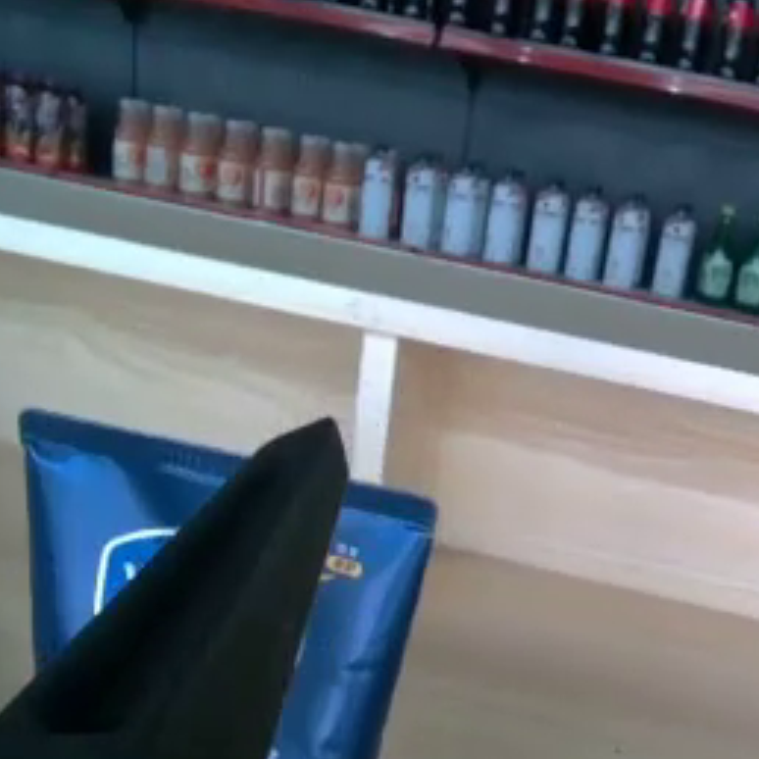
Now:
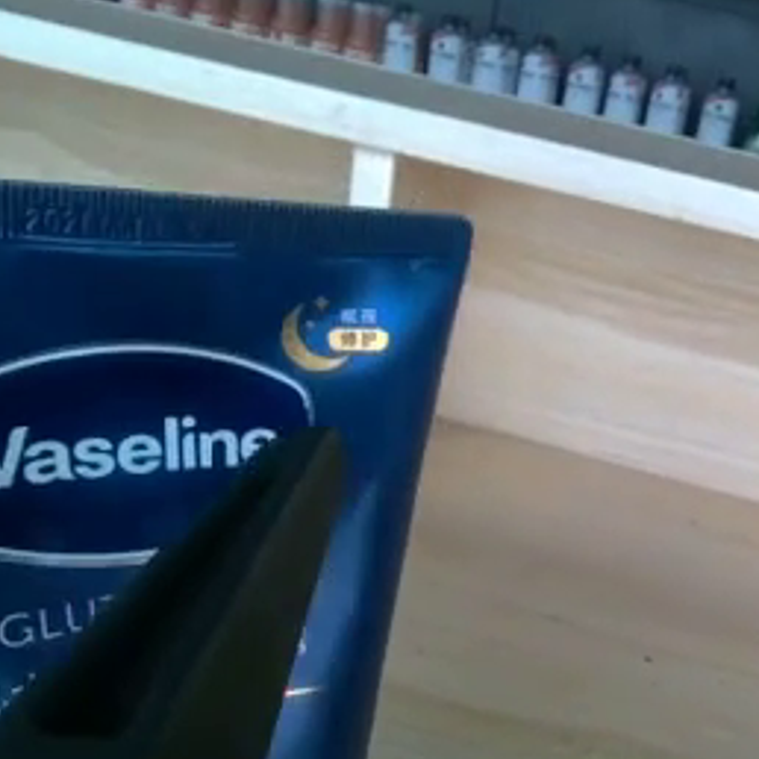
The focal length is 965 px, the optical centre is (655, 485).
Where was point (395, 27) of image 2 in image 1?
[373, 164]
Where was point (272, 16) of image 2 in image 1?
[256, 154]
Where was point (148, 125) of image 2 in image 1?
[182, 305]
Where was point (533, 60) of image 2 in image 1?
[503, 190]
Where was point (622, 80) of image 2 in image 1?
[586, 207]
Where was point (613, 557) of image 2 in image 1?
[588, 665]
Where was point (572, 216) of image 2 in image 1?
[545, 371]
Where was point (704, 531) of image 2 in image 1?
[667, 638]
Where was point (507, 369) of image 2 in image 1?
[492, 501]
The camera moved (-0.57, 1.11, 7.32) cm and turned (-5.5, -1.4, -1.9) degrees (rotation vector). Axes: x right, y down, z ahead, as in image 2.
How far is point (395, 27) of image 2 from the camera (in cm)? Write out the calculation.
In image 1: (373, 164)
Lens distortion: small
Without the rotation = (373, 164) rotated by (5.5, 1.4, 1.9) degrees = (401, 51)
Parallax in y = 51 - 27 = 24 px
Pixels from centre = 51 - 485 = -434 px
Depth = (focal length * move down - pixels from centre * move ahead) / parallax = (965 * 1.11 - (-434) * 7.32) / 24 = (1071.15 - (-3176.88)) / 24 = 4248.03 / 24 = 177.0 cm
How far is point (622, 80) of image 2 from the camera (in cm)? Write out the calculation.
In image 1: (586, 207)
Lens distortion: small
Without the rotation = (586, 207) rotated by (5.5, 1.4, 1.9) degrees = (619, 102)
Parallax in y = 102 - 80 = 22 px
Pixels from centre = 102 - 485 = -383 px
Depth = (focal length * move down - pixels from centre * move ahead) / parallax = (965 * 1.11 - (-383) * 7.32) / 22 = (1071.15 - (-2803.56)) / 22 = 3874.71 / 22 = 176.1 cm
